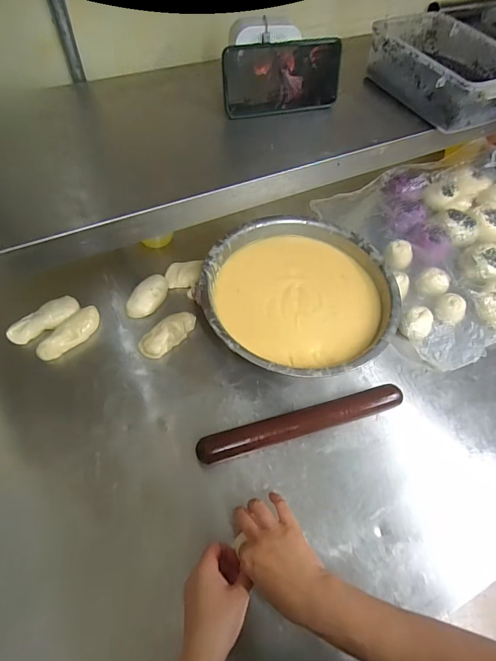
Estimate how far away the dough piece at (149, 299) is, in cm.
68.5
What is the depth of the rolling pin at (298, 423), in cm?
57.7
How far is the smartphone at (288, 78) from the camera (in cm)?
50.4
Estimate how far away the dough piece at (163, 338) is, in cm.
65.0
